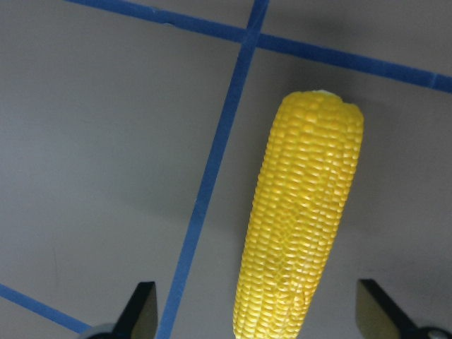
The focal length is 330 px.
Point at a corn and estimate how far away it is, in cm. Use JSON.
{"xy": [308, 169], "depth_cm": 17.0}
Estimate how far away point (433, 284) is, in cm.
20.0
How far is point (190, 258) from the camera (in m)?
0.230
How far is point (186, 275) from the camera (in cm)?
23.1
